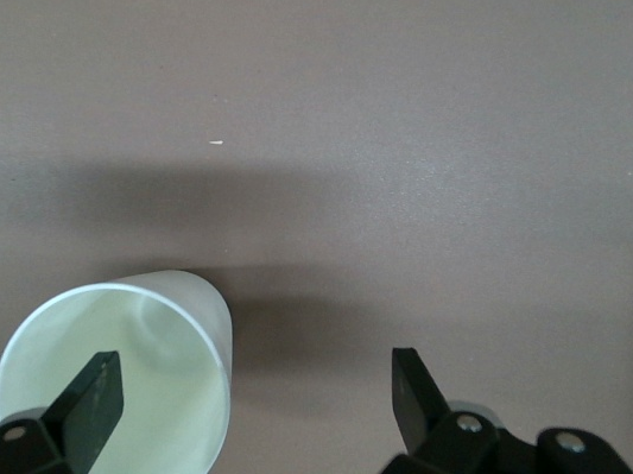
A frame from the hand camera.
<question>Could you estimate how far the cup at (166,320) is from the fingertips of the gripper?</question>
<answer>7.7 cm</answer>
